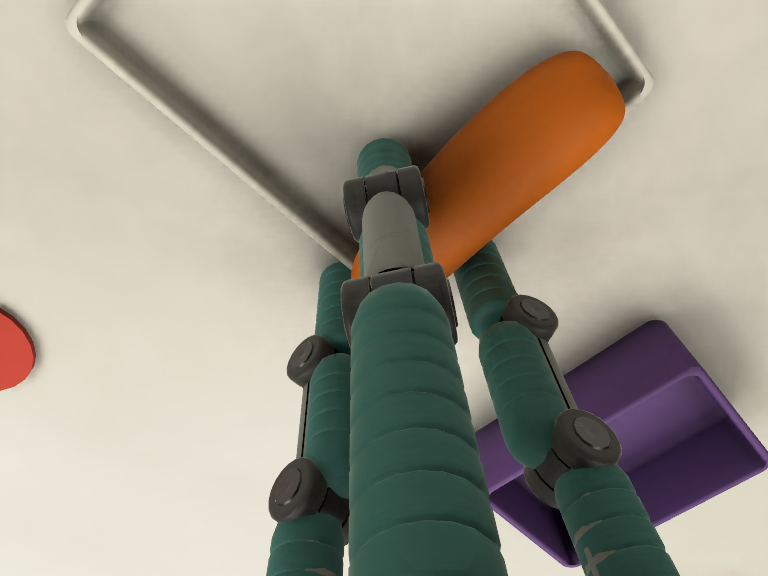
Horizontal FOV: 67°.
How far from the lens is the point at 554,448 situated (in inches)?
4.83

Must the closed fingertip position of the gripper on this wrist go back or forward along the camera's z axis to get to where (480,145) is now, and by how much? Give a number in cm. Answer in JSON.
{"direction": "back", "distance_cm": 2.5}

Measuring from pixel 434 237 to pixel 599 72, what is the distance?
0.195 feet

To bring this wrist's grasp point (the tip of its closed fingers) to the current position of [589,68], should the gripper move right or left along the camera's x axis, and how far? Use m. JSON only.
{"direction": "right", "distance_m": 0.046}

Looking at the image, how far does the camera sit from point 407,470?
0.200ft

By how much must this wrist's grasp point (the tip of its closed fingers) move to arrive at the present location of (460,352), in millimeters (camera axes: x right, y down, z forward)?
(23, 34, 40)

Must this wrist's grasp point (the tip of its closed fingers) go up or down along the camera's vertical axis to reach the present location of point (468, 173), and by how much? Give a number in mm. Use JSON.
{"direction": "up", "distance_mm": 20}

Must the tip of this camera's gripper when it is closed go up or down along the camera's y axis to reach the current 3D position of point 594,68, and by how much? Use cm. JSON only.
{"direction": "up", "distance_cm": 4.7}

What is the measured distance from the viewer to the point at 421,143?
0.561 feet

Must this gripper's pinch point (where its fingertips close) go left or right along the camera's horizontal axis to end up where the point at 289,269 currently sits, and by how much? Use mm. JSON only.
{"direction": "left", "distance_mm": 38}

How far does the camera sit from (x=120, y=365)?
212 mm

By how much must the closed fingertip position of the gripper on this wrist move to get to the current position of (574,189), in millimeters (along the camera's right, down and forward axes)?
(55, -22, 9)

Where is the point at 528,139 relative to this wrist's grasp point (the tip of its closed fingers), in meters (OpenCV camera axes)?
(0.030, -0.028, -0.030)

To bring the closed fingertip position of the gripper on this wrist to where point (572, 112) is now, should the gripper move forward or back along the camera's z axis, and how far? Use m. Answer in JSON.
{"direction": "back", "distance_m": 0.032}

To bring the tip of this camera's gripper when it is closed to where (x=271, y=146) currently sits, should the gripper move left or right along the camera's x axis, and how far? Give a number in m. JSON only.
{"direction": "left", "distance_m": 0.039}

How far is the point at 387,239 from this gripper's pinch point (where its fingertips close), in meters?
0.07

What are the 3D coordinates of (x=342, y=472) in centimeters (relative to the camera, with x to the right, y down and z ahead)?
(-0.9, 4.1, 12.8)

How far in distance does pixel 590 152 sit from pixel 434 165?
41mm

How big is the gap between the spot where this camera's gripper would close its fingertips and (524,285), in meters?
0.05

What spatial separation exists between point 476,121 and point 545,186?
25 millimetres
